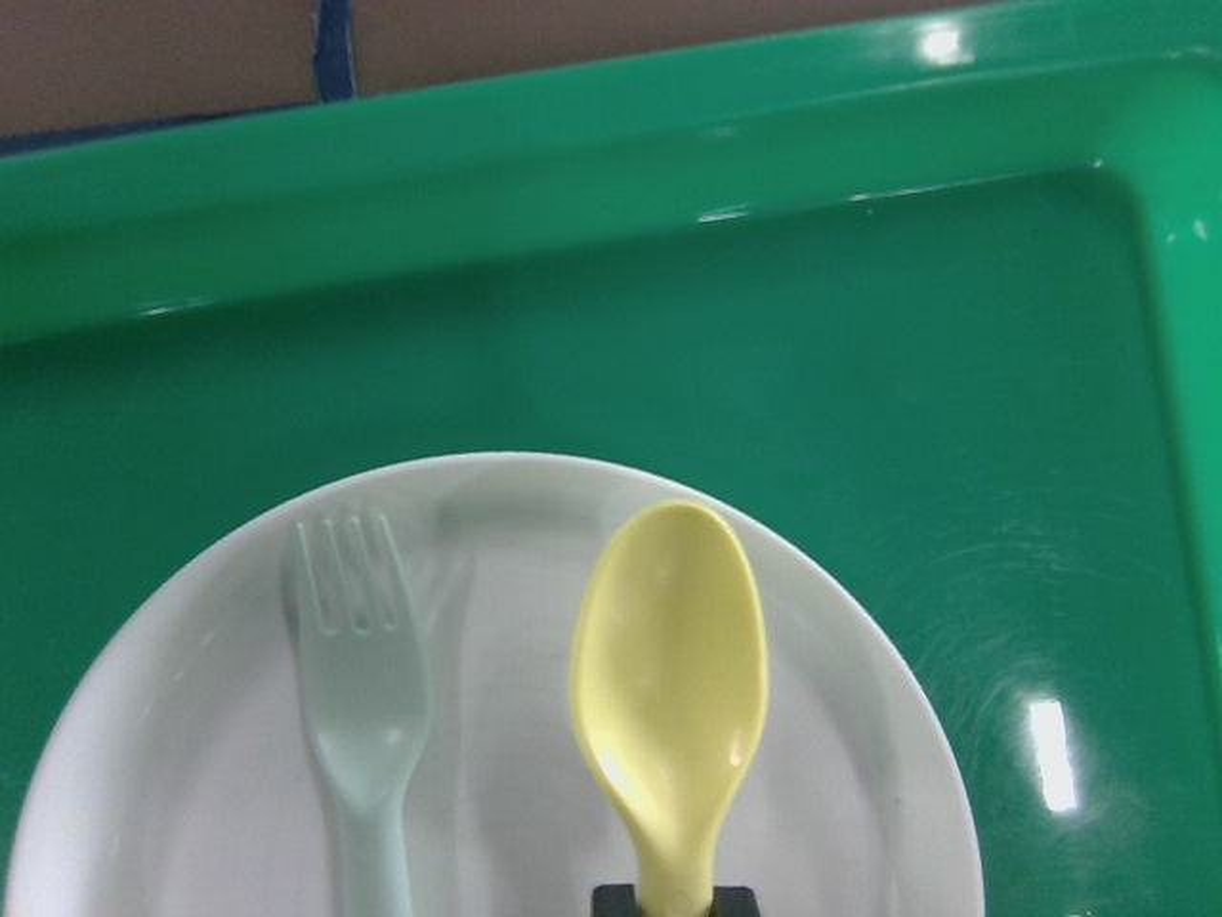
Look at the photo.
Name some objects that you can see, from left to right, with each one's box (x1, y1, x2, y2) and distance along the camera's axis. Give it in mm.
- green plastic tray: [0, 0, 1222, 917]; 196 mm
- white plate: [6, 453, 983, 917]; 181 mm
- light green plastic fork: [290, 514, 432, 917]; 183 mm

